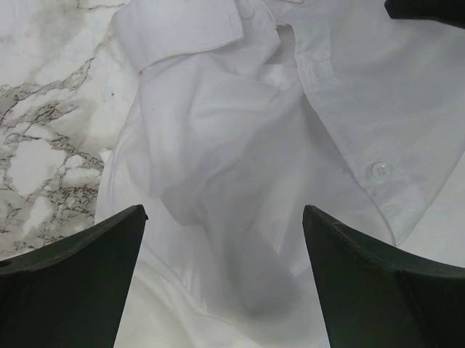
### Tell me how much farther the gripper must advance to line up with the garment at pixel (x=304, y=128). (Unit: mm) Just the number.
84

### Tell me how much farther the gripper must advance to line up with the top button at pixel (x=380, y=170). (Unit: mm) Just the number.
39

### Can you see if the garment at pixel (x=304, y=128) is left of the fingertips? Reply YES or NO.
NO

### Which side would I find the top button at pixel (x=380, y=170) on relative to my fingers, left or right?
right

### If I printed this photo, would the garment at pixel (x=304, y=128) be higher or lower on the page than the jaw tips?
higher

